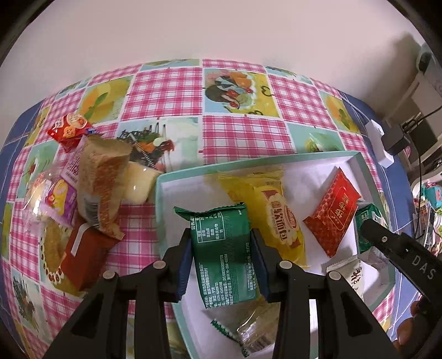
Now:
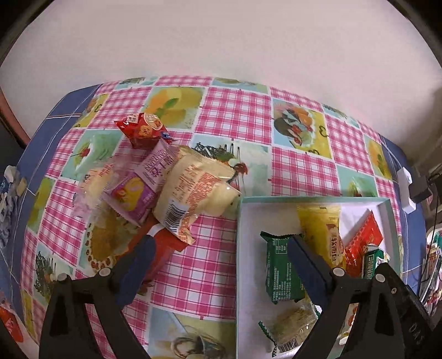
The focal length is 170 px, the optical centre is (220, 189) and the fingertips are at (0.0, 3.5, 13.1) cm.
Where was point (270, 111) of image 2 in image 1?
[200, 82]
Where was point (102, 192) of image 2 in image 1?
[39, 202]
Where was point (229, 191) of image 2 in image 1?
[146, 172]
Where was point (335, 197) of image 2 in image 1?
[286, 157]
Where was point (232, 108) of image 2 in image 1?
[159, 88]
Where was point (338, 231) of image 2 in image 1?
[282, 198]
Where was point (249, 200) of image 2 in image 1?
[167, 178]
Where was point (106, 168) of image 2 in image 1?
[39, 178]
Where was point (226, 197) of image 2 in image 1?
[144, 179]
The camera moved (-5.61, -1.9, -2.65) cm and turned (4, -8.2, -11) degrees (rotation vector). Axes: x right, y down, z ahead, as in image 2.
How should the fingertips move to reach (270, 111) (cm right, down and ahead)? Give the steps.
Same point in image 1: (200, 82)
Lens distortion: too large to triangulate
Depth by eye ~ 28.2 cm
Right of the camera ~ 9.3 cm
Down from the camera ~ -14.5 cm
Offset = (right, down, depth) - fingertips = (9.3, -14.5, 28.2) - (0.0, 3.5, 13.1) = (9.3, -18.0, 15.1) cm
Between the fingers? no
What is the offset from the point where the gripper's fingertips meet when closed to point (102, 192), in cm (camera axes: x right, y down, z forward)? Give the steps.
Same point in image 1: (39, 202)
Lens distortion: too large to triangulate
Depth by eye ~ 17.0 cm
Right of the camera ~ -14.3 cm
Down from the camera ~ 0.3 cm
Offset = (right, down, depth) - fingertips = (-14.3, 0.3, 17.0) - (0.0, 3.5, 13.1) = (-14.3, -3.2, 3.9) cm
Between the fingers? no
